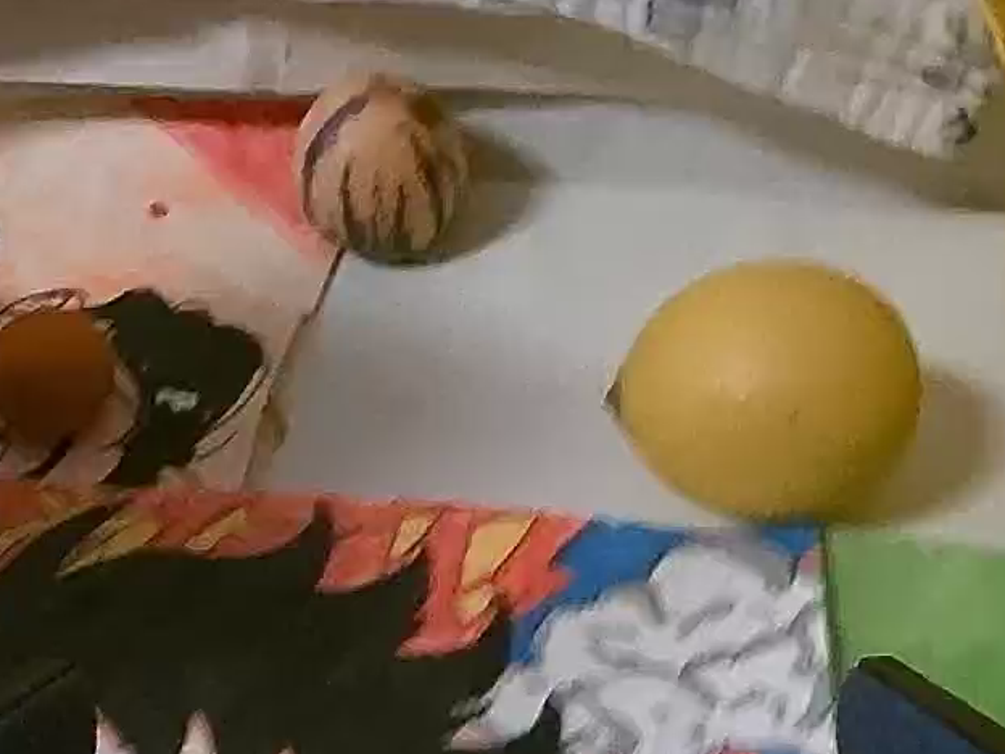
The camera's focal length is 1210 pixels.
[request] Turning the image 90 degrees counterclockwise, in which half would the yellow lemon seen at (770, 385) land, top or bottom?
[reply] top
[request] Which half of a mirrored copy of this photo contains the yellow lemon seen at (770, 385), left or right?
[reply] left
